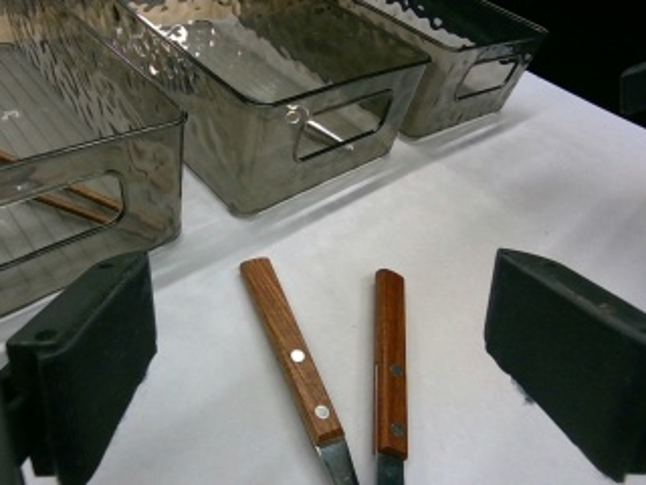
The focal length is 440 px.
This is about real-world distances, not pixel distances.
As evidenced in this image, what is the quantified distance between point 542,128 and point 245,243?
340 millimetres

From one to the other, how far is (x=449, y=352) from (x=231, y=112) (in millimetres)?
166

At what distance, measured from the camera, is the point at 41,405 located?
0.06 meters

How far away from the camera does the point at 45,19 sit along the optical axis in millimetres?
262

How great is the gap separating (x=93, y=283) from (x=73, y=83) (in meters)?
0.25

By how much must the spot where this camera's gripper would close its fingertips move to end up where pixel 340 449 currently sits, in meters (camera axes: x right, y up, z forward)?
(0.007, -0.074, 0.058)

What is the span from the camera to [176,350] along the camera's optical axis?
0.19 m

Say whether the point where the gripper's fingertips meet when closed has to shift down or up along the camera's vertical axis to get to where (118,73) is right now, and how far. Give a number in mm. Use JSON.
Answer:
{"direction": "up", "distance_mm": 95}

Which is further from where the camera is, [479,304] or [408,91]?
[408,91]

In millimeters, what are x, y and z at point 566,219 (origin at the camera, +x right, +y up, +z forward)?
(181, 17, 342)

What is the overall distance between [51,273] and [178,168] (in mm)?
74

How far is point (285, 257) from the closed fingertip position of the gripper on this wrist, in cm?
13.7

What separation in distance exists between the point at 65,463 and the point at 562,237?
335 millimetres

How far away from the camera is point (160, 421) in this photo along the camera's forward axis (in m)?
0.17

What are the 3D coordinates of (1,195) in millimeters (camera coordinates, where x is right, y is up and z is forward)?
(-115, 17, 146)

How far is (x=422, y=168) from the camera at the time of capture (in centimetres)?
34.5

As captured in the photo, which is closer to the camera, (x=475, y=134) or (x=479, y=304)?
(x=479, y=304)

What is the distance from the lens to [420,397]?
0.21 metres

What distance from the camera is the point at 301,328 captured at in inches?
8.61

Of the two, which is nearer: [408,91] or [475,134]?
[408,91]

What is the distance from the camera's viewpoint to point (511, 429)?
0.685 ft

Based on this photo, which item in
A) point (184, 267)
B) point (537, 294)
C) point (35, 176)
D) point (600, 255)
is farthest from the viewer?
point (600, 255)

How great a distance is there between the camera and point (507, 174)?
36.7cm

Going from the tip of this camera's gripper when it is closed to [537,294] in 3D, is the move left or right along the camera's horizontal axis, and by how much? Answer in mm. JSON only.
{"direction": "right", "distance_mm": 35}

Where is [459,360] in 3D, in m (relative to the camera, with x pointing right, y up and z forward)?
(0.069, -0.060, 0.229)

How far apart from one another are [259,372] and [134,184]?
0.332ft

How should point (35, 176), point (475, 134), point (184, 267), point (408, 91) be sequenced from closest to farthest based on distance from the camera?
point (35, 176)
point (184, 267)
point (408, 91)
point (475, 134)
